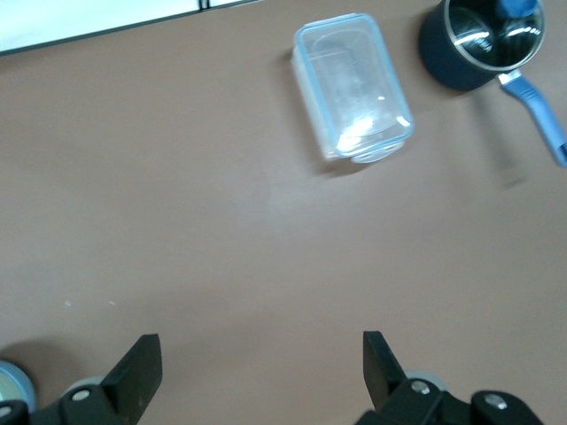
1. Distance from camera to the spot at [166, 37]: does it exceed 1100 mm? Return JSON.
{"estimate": false}
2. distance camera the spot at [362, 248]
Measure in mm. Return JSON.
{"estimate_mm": 556}
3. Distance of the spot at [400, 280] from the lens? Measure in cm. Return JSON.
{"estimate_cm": 56.2}
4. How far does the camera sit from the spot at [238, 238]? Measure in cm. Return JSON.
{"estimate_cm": 52.5}
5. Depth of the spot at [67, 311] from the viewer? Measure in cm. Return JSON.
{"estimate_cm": 48.3}
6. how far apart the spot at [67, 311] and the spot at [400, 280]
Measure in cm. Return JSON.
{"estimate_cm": 50.6}
